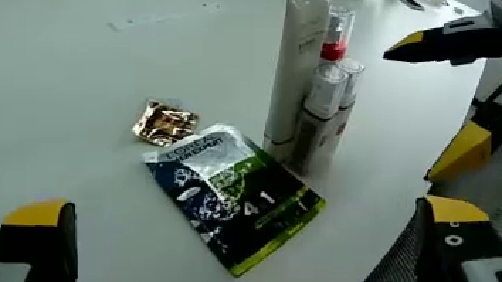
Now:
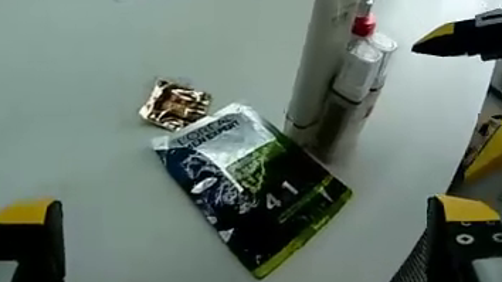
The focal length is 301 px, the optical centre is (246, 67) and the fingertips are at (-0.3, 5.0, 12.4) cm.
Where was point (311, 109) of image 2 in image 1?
[285, 127]
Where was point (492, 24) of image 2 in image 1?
[460, 31]
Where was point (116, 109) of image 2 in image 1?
[111, 128]
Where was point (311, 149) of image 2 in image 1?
[288, 164]
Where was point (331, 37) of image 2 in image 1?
[299, 62]
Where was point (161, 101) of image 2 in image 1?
[152, 120]
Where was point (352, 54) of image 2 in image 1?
[319, 77]
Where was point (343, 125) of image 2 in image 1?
[315, 141]
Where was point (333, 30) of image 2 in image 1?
[301, 56]
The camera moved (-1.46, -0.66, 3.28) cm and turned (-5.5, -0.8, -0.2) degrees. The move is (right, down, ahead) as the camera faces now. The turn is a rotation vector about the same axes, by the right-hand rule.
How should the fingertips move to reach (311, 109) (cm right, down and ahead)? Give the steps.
Same point in image 1: (285, 127)
Lens distortion: small
Corrected for the turn = (285, 127) rotated by (5.5, 0.8, 0.2) degrees = (289, 98)
Parallax in x = 289 - 311 = -22 px
Pixels from centre = 289 - 246 = 43 px
Depth = (focal length * move right - pixels from centre * move ahead) / parallax = (301 * (-1.46) - 43 * 3.28) / (-22) = (-439.46 - 141.04) / (-22) = -580.5 / (-22) = 26.4 cm
Right of the camera: about 5.9 cm
Down from the camera: about 3.8 cm
From the fingertips = (right, down, depth) - fingertips = (5.9, 3.8, 26.4) - (-0.3, 5.0, 12.4) = (6.2, -1.2, 14.0) cm
Is that point where the fingertips would close? no
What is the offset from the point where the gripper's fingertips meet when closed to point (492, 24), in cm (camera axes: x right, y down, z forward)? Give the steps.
Same point in image 1: (460, 31)
Lens distortion: too large to triangulate
Depth: about 18.3 cm
Right of the camera: about 20.3 cm
Down from the camera: about -3.5 cm
From the fingertips = (right, down, depth) - fingertips = (20.3, -3.5, 18.3) - (-0.3, 5.0, 12.4) = (20.6, -8.5, 5.9) cm
Is that point where the fingertips would close? no
